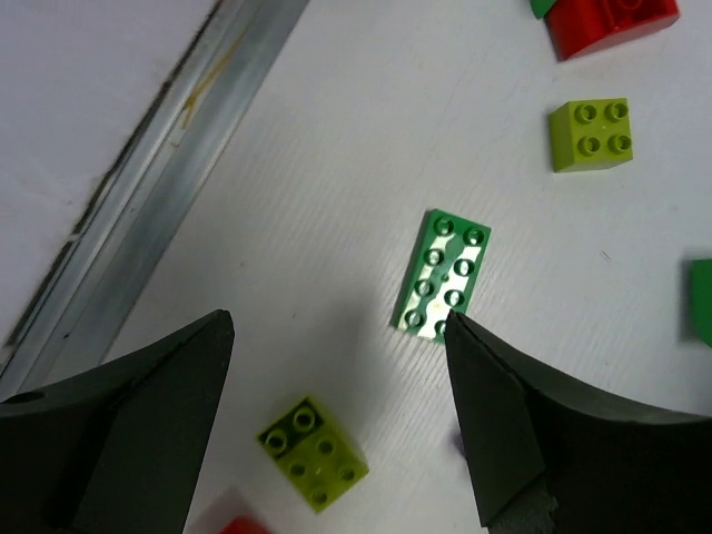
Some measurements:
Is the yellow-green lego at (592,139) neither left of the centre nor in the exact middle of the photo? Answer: yes
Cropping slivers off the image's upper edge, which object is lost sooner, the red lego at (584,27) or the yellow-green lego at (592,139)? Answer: the red lego
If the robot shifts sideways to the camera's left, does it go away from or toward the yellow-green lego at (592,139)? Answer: away from
